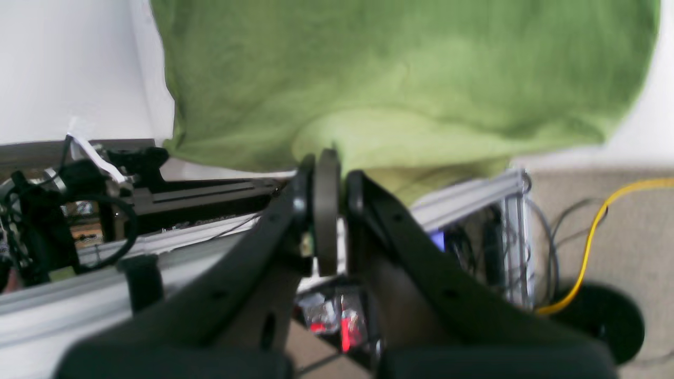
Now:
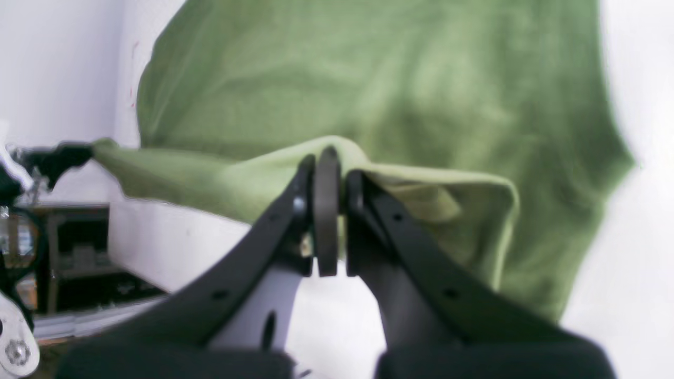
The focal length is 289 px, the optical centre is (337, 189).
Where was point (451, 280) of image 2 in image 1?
on the gripper
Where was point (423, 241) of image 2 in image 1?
on the gripper
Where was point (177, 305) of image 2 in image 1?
on the gripper
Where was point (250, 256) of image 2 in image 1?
on the gripper
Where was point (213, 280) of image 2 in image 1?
on the gripper
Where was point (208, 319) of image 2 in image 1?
on the gripper
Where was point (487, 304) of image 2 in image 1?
on the gripper
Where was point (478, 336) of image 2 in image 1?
on the gripper
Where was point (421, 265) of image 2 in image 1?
on the gripper
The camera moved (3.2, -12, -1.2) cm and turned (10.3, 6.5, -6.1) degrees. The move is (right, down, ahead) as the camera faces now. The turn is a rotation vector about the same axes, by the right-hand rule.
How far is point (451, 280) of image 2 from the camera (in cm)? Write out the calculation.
In image 1: it moves with the camera, so can't triangulate
Estimated depth ≈ 6.0 cm
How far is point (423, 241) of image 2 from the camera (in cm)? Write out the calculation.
In image 1: it moves with the camera, so can't triangulate
Estimated depth ≈ 7.3 cm
